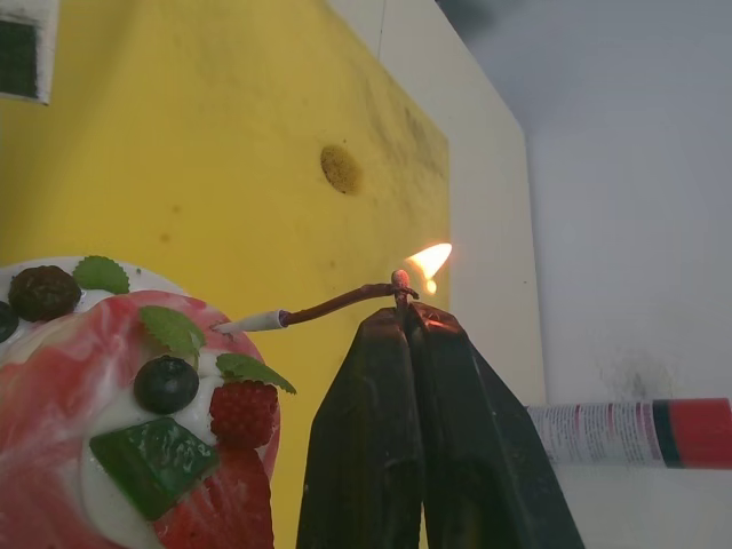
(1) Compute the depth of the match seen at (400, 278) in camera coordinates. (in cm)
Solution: 12.6 centimeters
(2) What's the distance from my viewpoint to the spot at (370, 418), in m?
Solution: 0.062 meters
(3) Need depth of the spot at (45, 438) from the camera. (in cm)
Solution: 9.8 centimeters
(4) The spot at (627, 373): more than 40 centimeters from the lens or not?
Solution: yep
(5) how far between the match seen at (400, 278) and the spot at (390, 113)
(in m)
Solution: 0.316 meters
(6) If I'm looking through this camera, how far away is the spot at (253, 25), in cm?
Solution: 28.8 centimeters
